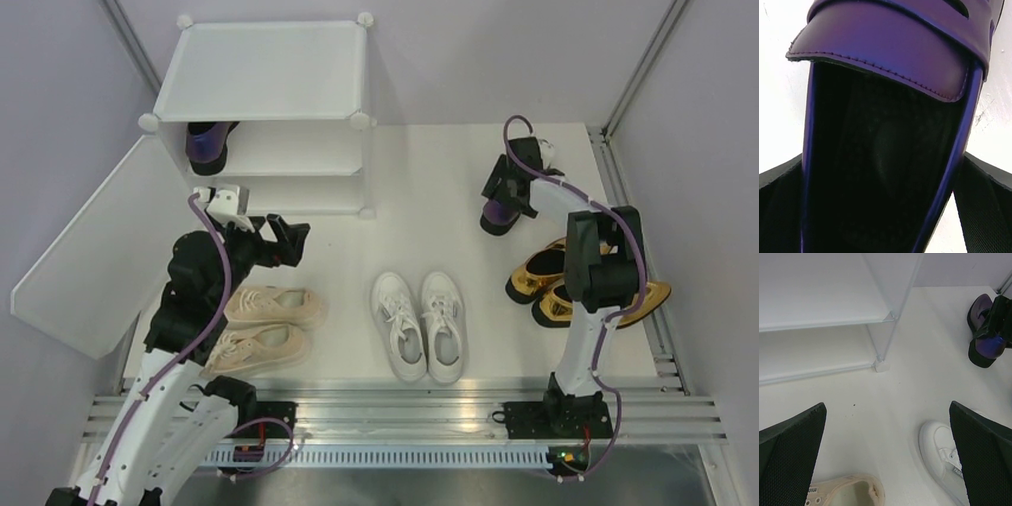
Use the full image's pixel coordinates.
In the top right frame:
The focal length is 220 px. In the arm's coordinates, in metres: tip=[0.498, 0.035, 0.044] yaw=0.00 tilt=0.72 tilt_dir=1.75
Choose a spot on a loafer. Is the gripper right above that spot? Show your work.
Loafer: at (894, 31)
Where the gripper would land: (884, 148)
Gap right in the picture ≈ 0.015 m
Gap up in the picture ≈ 0.061 m
Picture right, in the arm's axes = (cos(yaw), sin(yaw)) = (cos(0.00), sin(0.00)) = (1.000, 0.000)
Picture up, in the arm's axes = (-sin(yaw), cos(yaw)) = (0.000, 1.000)
Move = gap right * picture right + gap up * picture up = 0.015 * (1.000, 0.000) + 0.061 * (0.000, 1.000) = (0.015, 0.061) m
Target = tip + move = (0.498, 0.035) + (0.015, 0.061) = (0.513, 0.096) m
Distance to move = sqrt(0.015^2 + 0.061^2) = 0.063 m
Lined up (within 0.02 m)? 0.063 >= 0.02, so no
